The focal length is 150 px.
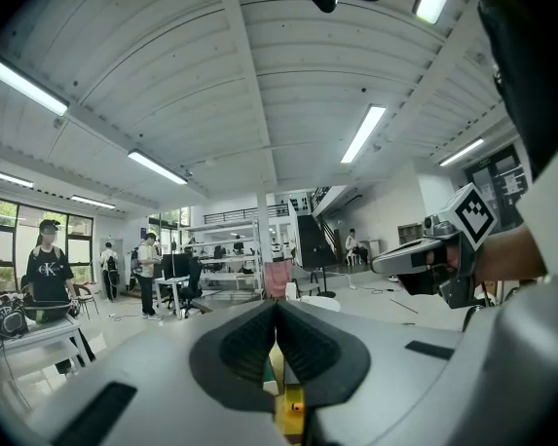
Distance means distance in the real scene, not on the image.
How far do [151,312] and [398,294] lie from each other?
490.3 cm

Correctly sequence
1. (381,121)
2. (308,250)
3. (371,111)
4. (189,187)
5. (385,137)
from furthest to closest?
(308,250) > (189,187) > (385,137) > (381,121) > (371,111)

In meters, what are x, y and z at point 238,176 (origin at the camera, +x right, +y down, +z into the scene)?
(-0.955, -1.094, 3.313)

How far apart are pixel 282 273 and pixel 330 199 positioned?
3.549 m

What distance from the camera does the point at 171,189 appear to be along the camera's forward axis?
3323 millimetres

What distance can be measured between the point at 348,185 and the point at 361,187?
1229mm

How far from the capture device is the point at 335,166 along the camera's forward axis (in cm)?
323.6

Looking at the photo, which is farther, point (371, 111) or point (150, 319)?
point (150, 319)

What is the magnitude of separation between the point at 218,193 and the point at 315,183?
2.630 m

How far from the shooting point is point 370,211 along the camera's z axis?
4807 mm

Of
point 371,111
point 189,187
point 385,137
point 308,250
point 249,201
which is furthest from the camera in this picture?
point 249,201

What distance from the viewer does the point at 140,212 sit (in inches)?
154.07

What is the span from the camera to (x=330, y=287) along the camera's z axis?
3.333 metres

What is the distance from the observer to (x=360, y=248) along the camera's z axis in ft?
14.524

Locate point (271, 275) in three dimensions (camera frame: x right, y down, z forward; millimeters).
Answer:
(-173, 1189, 3237)

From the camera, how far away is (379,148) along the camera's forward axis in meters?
2.032

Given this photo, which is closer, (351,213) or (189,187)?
(189,187)

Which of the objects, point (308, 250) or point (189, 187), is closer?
point (189, 187)

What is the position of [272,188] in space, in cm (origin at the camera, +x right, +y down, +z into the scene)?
(-17.6, -91.0, 381.3)

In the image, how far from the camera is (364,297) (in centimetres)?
250.7

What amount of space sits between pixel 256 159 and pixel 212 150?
0.840m

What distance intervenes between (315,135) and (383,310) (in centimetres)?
304.0

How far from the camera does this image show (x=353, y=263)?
456.6 centimetres
